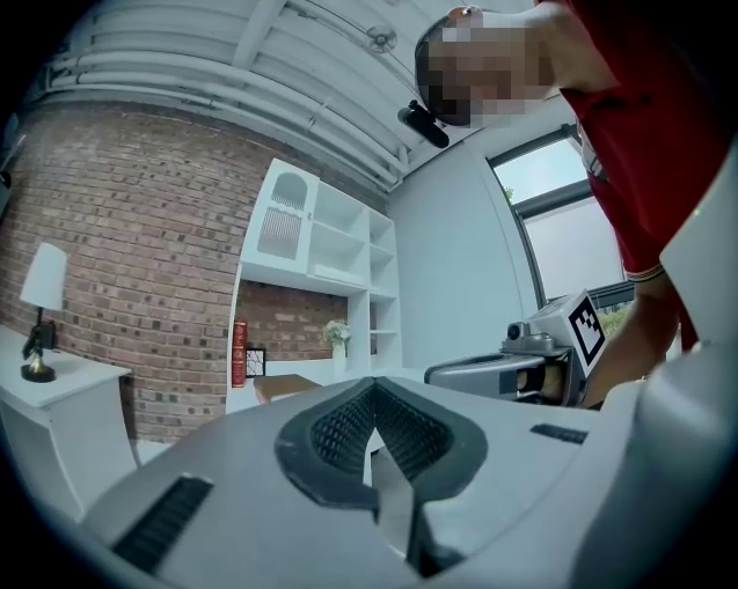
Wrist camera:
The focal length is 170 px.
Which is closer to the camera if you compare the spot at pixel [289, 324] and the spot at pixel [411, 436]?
the spot at pixel [411, 436]
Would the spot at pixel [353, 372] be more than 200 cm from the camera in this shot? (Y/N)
N
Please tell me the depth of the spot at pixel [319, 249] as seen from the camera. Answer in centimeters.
111.4 cm
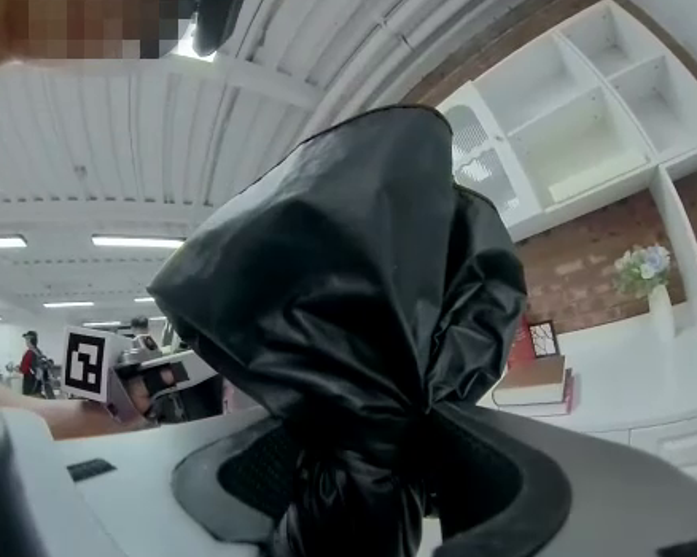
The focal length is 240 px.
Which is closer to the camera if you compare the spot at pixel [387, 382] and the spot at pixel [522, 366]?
the spot at pixel [387, 382]
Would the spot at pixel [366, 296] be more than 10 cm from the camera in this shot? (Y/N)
N
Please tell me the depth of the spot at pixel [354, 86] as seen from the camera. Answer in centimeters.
138.2 cm
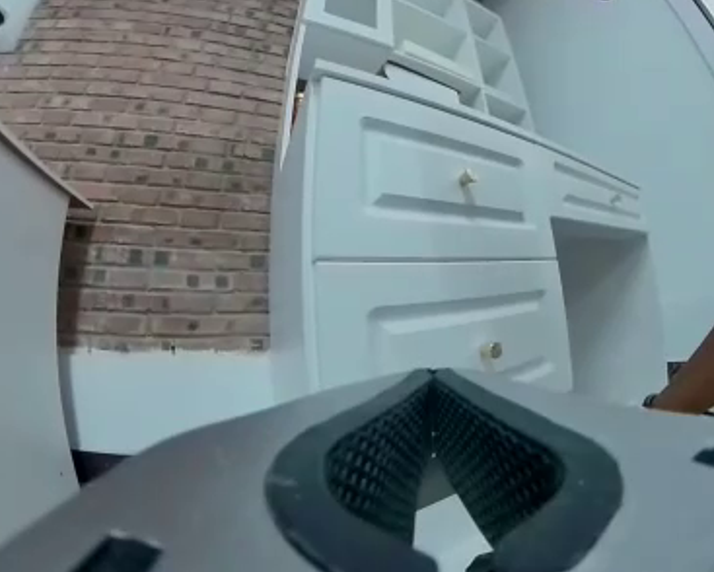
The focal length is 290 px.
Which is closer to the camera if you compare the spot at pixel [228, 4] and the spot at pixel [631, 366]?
the spot at pixel [631, 366]
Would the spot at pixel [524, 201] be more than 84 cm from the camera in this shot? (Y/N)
N
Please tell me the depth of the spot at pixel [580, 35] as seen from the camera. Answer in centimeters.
87.8 cm
